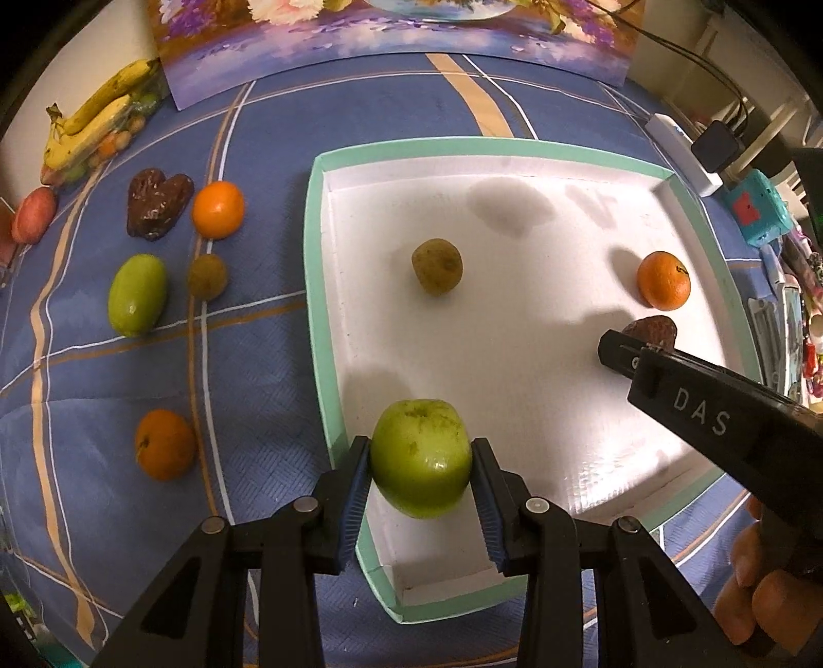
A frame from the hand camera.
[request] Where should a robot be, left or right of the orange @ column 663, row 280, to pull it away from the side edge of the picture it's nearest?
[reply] left
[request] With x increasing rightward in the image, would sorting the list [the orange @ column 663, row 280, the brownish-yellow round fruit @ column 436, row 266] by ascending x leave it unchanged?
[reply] no
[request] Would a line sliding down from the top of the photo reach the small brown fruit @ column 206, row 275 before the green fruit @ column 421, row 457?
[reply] yes
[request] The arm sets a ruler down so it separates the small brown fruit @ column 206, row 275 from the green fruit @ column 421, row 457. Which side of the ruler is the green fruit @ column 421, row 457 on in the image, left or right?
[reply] right
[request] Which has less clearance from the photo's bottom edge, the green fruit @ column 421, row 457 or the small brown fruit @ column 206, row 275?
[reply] the green fruit
